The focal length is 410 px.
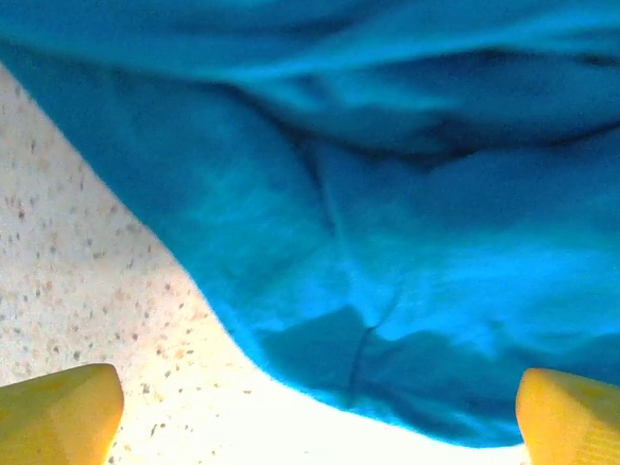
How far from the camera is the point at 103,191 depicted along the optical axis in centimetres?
15.5

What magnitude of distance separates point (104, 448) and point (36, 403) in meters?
0.02

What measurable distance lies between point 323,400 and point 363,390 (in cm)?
1.5

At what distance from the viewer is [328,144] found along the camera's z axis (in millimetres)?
142

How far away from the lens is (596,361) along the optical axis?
0.449 feet

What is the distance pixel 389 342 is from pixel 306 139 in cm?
7.7

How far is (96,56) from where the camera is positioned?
14.7 cm

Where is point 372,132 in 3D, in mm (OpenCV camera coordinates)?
(21, -34, 139)

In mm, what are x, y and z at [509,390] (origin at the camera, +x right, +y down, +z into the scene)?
(70, 55, 143)

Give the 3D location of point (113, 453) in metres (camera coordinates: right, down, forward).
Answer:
(-0.078, 0.088, 0.161)

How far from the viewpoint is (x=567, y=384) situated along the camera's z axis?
7.9 cm

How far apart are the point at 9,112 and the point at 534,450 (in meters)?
0.20

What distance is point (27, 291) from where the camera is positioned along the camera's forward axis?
0.16m

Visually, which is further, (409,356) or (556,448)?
(409,356)

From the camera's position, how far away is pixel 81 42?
0.15 meters

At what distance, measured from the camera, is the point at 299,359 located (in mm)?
148

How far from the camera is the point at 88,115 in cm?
15.2

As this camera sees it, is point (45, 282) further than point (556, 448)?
Yes

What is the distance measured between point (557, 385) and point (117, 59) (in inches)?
6.37

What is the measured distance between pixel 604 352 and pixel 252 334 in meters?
0.12

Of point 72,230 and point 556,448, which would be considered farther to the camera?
point 72,230
